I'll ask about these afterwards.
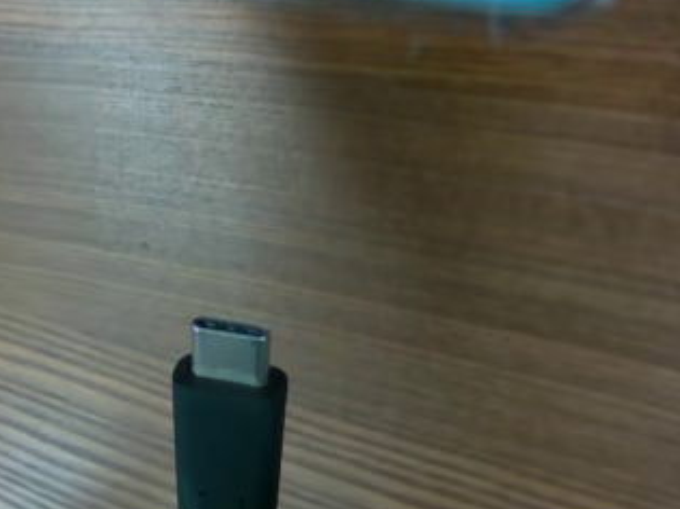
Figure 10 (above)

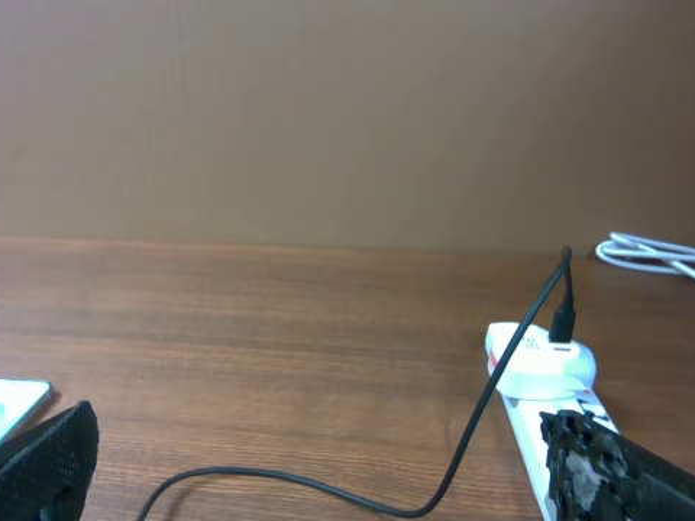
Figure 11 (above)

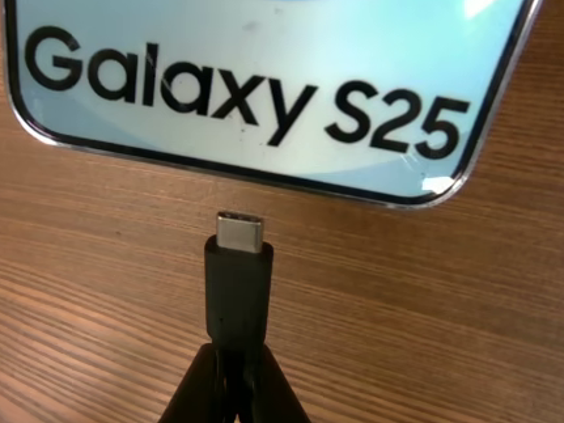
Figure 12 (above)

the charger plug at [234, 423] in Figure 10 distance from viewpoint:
3in
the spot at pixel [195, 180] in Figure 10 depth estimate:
11in
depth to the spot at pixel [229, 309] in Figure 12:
3in
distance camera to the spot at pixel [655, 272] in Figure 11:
24in
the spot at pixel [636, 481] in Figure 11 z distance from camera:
3in
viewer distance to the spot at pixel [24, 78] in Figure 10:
11in
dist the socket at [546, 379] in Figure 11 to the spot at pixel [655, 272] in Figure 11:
15in
